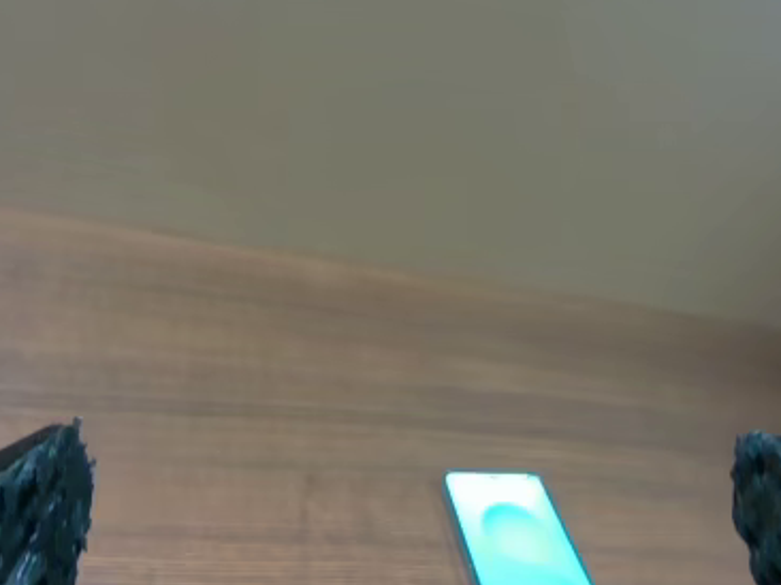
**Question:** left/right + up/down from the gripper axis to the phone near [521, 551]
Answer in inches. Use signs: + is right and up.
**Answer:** (2.2, -10.6)

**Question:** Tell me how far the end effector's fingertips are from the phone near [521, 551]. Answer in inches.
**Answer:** 13.4

